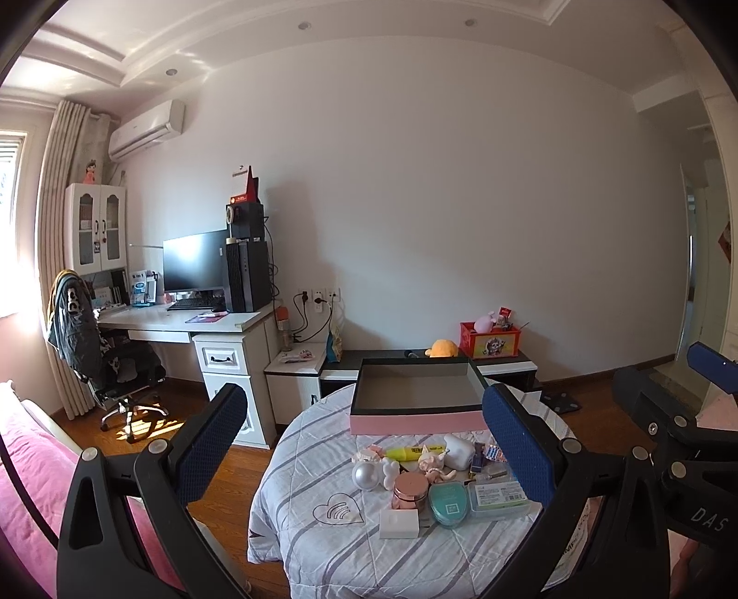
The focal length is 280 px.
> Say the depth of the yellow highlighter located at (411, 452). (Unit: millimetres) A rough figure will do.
424 mm
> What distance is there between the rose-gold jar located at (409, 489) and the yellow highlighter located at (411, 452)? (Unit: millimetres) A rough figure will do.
121 mm
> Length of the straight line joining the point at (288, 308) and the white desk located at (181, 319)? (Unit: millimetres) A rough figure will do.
669 mm
